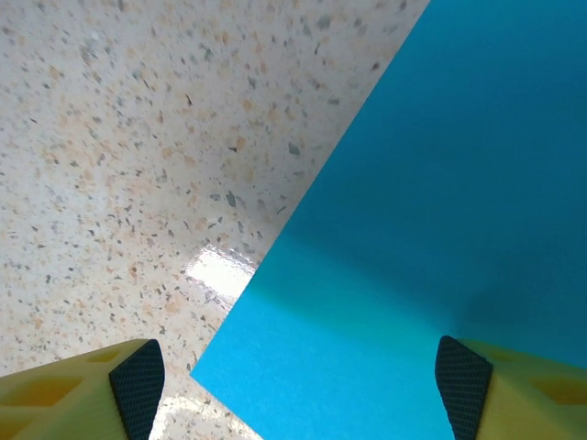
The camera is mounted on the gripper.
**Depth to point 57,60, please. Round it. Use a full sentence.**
The distance between the lens and point 57,60 is 5 inches.

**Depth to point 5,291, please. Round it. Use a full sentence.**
The distance between the lens and point 5,291 is 6 inches.

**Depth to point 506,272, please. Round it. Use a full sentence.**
The distance between the lens and point 506,272 is 4 inches.

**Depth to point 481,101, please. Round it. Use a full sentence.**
The distance between the lens and point 481,101 is 3 inches.

